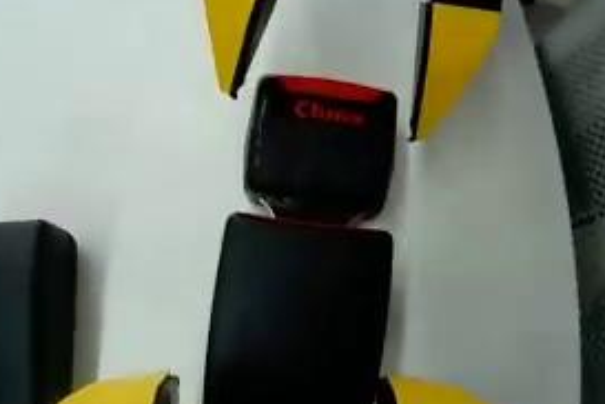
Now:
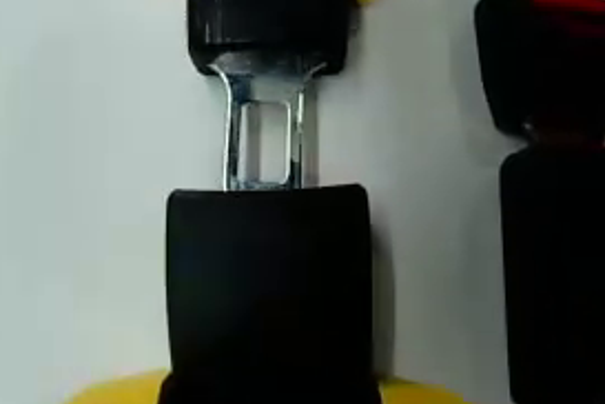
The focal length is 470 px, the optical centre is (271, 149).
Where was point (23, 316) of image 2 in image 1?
out of view
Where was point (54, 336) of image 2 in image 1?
out of view
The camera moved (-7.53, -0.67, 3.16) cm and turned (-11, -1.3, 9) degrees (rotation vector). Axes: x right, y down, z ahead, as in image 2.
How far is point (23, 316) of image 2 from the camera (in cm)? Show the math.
Same point in image 1: out of view, so can't triangulate
Depth: about 13.8 cm
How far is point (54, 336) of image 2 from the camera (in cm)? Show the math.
Same point in image 1: out of view, so can't triangulate
Depth: about 13.6 cm
